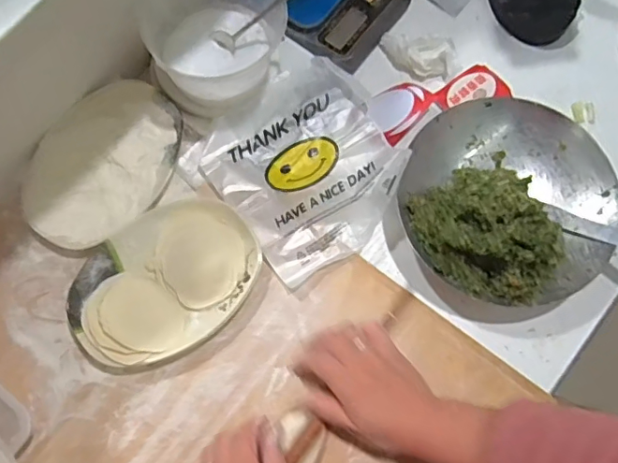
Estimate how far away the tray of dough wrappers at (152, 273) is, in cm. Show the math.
Edge pixels: (78, 346), (246, 225)
Actual span ~ 21.1 cm
Apparent span = sqrt((246 - 78)**2 + (346 - 225)**2) = 207 px
Focal length ~ 530 px
Depth = focal length * actual span / apparent span = 530 * 21.1 / 207 = 54.0 cm
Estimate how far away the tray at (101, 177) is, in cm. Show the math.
Edge pixels: (36, 235), (170, 101)
Actual span ~ 20.6 cm
Apparent span = sqrt((170 - 36)**2 + (235 - 101)**2) = 190 px
Depth = focal length * actual span / apparent span = 530 * 20.6 / 190 = 57.5 cm
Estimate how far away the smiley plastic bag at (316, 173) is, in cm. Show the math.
Edge pixels: (260, 101), (367, 243)
Actual span ~ 19.5 cm
Apparent span = sqrt((367 - 260)**2 + (243 - 101)**2) = 178 px
Depth = focal length * actual span / apparent span = 530 * 19.5 / 178 = 58.1 cm
